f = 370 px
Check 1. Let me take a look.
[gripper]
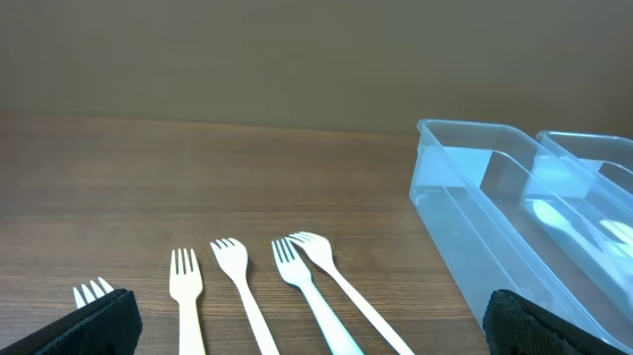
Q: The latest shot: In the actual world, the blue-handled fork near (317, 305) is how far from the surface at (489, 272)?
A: 14.1 cm
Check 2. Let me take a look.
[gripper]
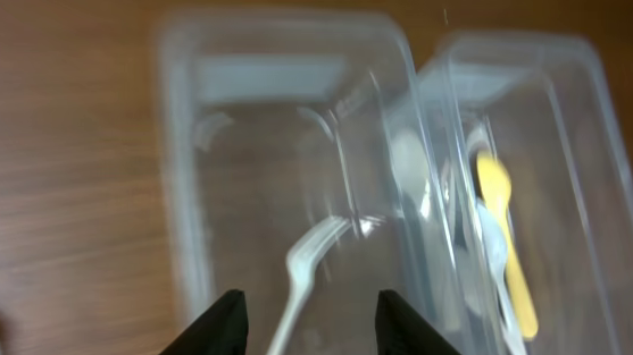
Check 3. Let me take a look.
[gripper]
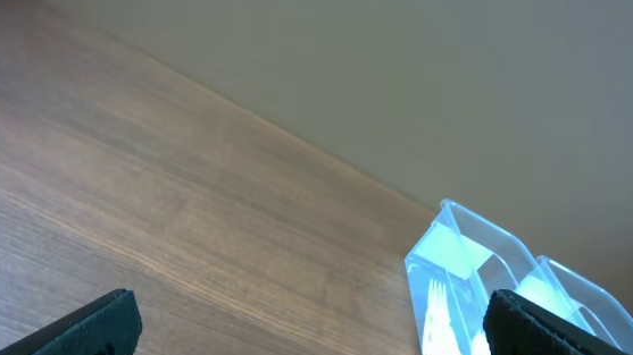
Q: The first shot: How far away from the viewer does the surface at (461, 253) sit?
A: 33.9 cm
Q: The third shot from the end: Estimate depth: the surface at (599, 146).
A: 45.8 cm
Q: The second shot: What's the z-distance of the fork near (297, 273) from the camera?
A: 26.5 cm
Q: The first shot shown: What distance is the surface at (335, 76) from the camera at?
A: 59.2 cm
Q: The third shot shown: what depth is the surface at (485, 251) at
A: 48.2 cm
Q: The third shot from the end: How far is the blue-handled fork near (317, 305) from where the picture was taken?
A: 30.5 cm
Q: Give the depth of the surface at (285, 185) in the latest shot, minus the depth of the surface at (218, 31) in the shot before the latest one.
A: 30.7 cm
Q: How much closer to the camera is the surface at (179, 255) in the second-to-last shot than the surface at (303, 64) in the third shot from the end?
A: 33.2 cm
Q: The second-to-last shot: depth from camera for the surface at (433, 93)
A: 30.8 cm
